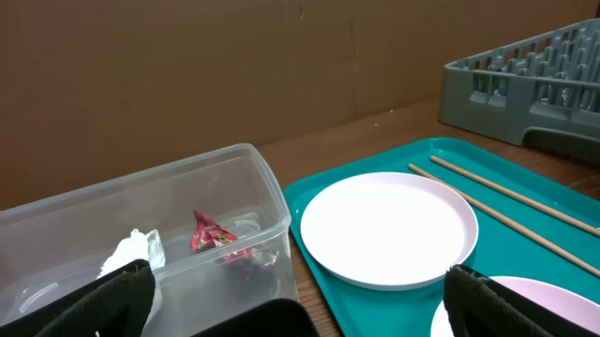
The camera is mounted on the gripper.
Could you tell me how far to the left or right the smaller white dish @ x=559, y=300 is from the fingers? right 0.172 m
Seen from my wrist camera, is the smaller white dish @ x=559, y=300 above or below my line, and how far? down 0.093 m
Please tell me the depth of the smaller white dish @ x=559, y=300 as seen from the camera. 0.200 m
